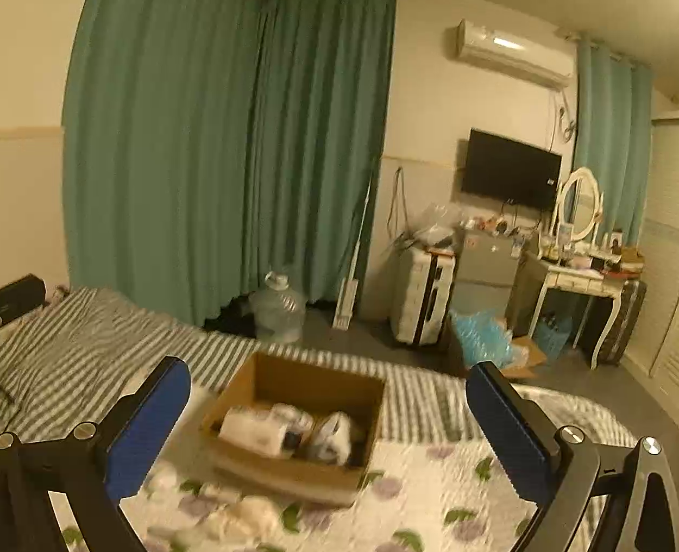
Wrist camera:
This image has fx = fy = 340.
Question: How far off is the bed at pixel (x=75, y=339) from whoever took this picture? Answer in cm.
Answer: About 53 cm from the camera.

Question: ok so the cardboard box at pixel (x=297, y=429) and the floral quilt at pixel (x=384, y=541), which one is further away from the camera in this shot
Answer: I'd go with the cardboard box.

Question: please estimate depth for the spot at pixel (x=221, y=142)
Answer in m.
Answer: Approximately 1.75 m.

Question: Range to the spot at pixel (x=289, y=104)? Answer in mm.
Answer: That's 2075 mm.

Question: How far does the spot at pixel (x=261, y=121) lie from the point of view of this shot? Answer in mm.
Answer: Approximately 2085 mm.

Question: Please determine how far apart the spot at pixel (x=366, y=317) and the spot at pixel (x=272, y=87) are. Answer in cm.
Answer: That's roughly 178 cm.

